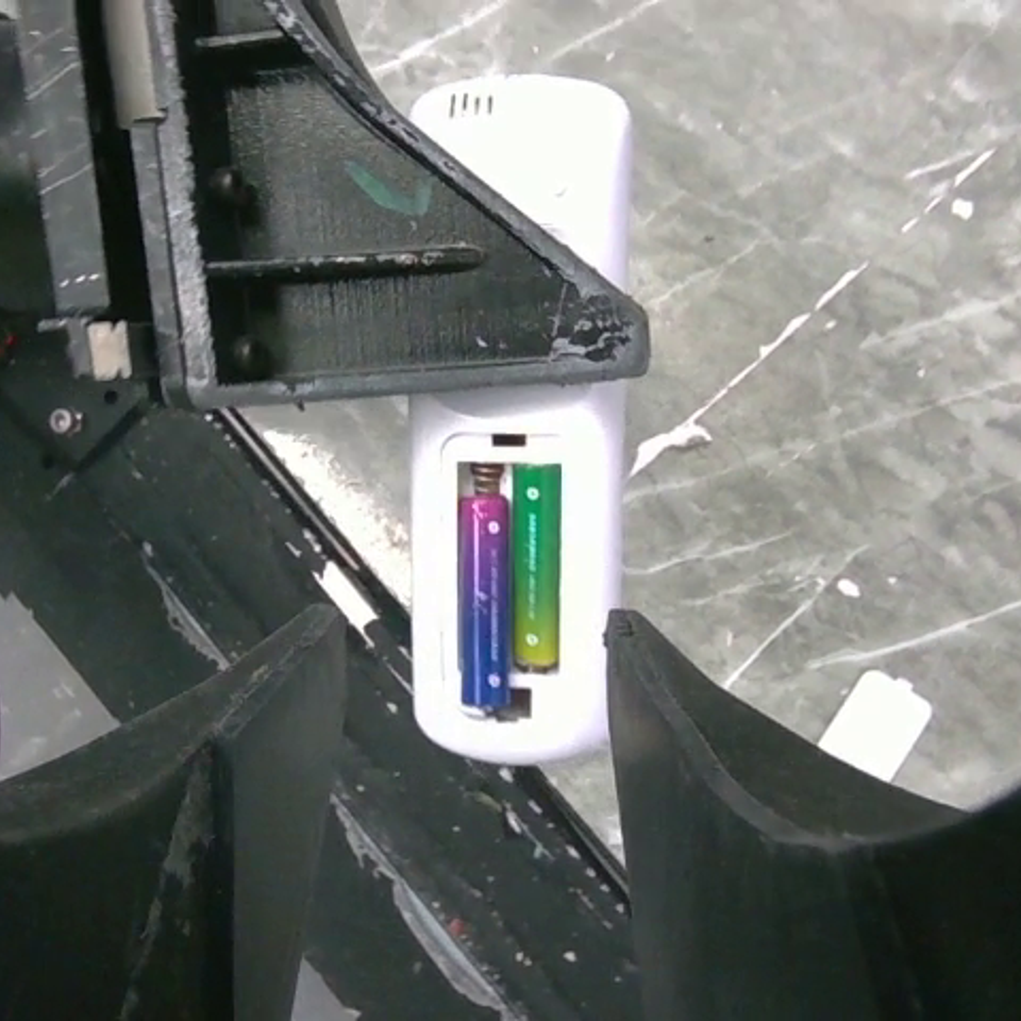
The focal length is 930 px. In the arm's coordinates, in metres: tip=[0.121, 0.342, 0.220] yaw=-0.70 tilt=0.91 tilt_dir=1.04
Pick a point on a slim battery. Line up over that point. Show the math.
Slim battery: at (537, 477)
Where the gripper would land: (523, 601)
Offset right in the image ≈ 0.004 m
Offset up in the image ≈ 0.026 m
Image right, in the arm's axes = (cos(yaw), sin(yaw)) = (cos(-0.70), sin(-0.70)) = (0.765, -0.644)
Image up, in the arm's axes = (-sin(yaw), cos(yaw)) = (0.644, 0.765)
Move = offset right × image right + offset up × image up = 0.004 × (0.765, -0.644) + 0.026 × (0.644, 0.765) = (0.020, 0.017) m
New position = tip + move = (0.121, 0.342) + (0.020, 0.017) = (0.141, 0.359) m
Length of the move = √(0.020² + 0.017²) = 0.026 m
Lined up before moving (within 0.02 m)? 0.026 ≥ 0.02, so no
